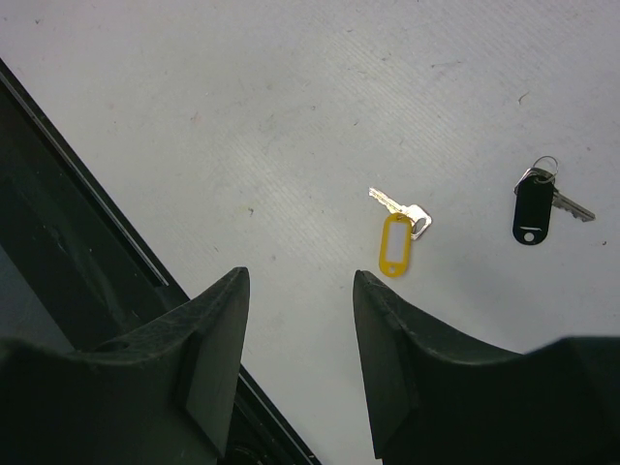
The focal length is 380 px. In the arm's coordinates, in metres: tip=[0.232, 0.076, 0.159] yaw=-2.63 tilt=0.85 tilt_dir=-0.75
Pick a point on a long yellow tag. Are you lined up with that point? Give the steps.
Long yellow tag: at (397, 227)
Spot straight below the gripper: (369, 241)
Offset right in the image: about 0.022 m
Offset up in the image: about 0.012 m
Image right, in the arm's axes = (cos(yaw), sin(yaw)) = (cos(-2.63), sin(-2.63)) = (-0.872, -0.490)
Image up, in the arm's axes = (-sin(yaw), cos(yaw)) = (0.490, -0.872)
Move = offset right * image right + offset up * image up = 0.022 * (-0.872, -0.490) + 0.012 * (0.490, -0.872) = (-0.013, -0.021) m
Target = tip + move = (0.232, 0.076) + (-0.013, -0.021) = (0.219, 0.055) m
Distance to move = sqrt((-0.013)^2 + (-0.021)^2) = 0.025 m
Lined up (within 0.02 m)? 0.025 >= 0.02, so no
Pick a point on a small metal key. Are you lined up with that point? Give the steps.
Small metal key: at (414, 212)
Spot straight below the gripper: (369, 241)
Offset right in the image: about 0.033 m
Offset up in the image: about 0.023 m
Image right, in the arm's axes = (cos(yaw), sin(yaw)) = (cos(-2.63), sin(-2.63)) = (-0.872, -0.490)
Image up, in the arm's axes = (-sin(yaw), cos(yaw)) = (0.490, -0.872)
Move = offset right * image right + offset up * image up = 0.033 * (-0.872, -0.490) + 0.023 * (0.490, -0.872) = (-0.018, -0.036) m
Target = tip + move = (0.232, 0.076) + (-0.018, -0.036) = (0.214, 0.040) m
Distance to move = sqrt((-0.018)^2 + (-0.036)^2) = 0.040 m
Lined up (within 0.02 m)? 0.040 >= 0.02, so no
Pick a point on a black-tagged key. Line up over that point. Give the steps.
Black-tagged key: at (535, 194)
Spot straight below the gripper: (369, 241)
Offset right in the image: about 0.115 m
Offset up in the image: about 0.037 m
Image right, in the arm's axes = (cos(yaw), sin(yaw)) = (cos(-2.63), sin(-2.63)) = (-0.872, -0.490)
Image up, in the arm's axes = (-sin(yaw), cos(yaw)) = (0.490, -0.872)
Move = offset right * image right + offset up * image up = 0.115 * (-0.872, -0.490) + 0.037 * (0.490, -0.872) = (-0.082, -0.089) m
Target = tip + move = (0.232, 0.076) + (-0.082, -0.089) = (0.150, -0.013) m
Distance to move = sqrt((-0.082)^2 + (-0.089)^2) = 0.121 m
Lined up before moving (within 0.02 m)? 0.121 >= 0.02, so no
